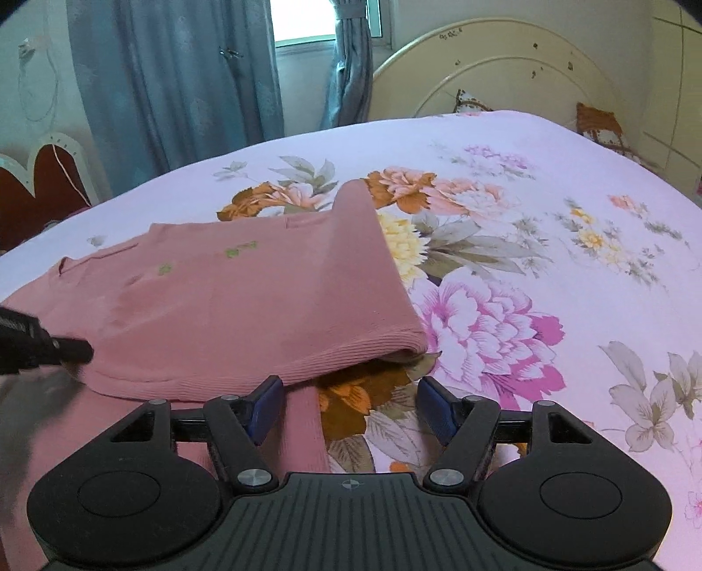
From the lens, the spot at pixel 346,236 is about 23 cm away.
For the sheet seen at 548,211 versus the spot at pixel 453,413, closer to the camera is the spot at pixel 453,413.
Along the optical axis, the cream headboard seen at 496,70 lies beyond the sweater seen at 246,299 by 92 cm.
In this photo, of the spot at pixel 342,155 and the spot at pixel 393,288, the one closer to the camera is the spot at pixel 393,288.
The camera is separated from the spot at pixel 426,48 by 106 cm.
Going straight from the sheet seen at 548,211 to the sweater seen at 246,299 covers 31 cm.
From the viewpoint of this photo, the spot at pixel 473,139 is 46 cm away.
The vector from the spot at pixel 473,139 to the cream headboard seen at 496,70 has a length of 115 cm.
